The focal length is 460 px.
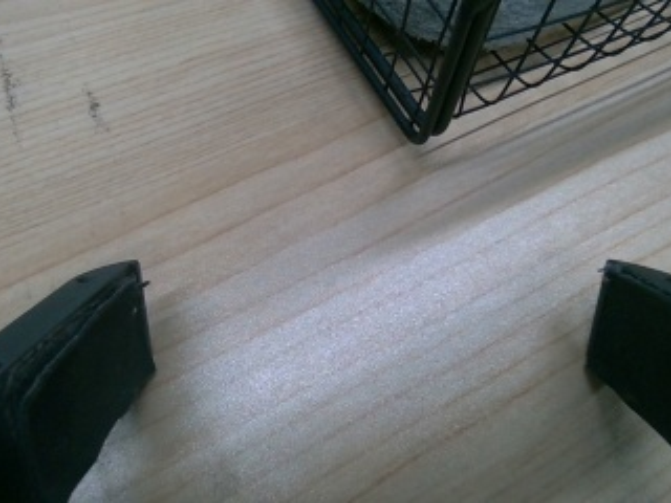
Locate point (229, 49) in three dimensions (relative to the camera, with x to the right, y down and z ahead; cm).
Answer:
(-3.1, -5.9, 13.1)

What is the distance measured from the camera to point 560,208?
114 mm

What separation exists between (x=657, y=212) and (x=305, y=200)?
0.087 m

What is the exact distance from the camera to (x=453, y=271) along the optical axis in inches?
4.16

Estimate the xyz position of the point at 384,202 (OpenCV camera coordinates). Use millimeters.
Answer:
(12, -12, 112)

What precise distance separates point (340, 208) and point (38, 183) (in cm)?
7.6

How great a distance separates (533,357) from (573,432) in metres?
0.016

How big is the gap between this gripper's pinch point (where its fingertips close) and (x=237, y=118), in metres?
0.054

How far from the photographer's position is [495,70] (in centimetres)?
13.1

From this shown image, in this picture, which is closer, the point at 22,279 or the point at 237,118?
the point at 22,279

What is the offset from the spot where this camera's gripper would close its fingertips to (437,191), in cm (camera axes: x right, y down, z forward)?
(2.0, -2.2, 0.0)

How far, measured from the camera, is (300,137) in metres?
0.119

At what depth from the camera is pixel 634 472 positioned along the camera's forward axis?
0.090 m

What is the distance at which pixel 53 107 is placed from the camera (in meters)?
0.121

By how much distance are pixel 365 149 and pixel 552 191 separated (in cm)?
4.8

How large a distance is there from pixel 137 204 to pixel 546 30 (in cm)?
12.8

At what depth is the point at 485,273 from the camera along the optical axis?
4.17 inches

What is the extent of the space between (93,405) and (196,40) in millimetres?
108

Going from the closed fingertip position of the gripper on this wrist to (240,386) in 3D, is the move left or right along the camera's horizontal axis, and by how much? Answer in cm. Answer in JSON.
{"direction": "left", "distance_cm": 2.5}

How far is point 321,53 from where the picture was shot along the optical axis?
13.1cm

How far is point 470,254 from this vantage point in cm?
10.8

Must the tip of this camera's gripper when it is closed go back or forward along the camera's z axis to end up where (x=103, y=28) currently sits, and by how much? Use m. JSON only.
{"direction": "forward", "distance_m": 0.020}

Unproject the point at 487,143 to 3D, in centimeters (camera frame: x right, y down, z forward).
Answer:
(4.0, -2.8, 12.1)

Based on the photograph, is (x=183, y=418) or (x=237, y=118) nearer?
(x=183, y=418)
